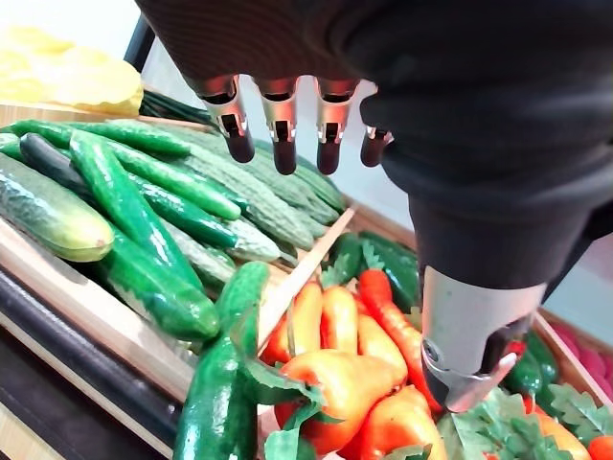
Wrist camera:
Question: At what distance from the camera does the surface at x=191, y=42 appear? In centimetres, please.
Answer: 7.4

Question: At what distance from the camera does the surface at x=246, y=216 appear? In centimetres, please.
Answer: 34.9

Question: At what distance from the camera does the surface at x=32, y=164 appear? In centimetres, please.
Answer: 23.7

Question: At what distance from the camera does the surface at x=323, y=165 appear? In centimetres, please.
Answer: 18.8

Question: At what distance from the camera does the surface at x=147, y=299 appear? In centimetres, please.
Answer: 16.7

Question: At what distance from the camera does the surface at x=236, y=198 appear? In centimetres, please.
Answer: 31.8

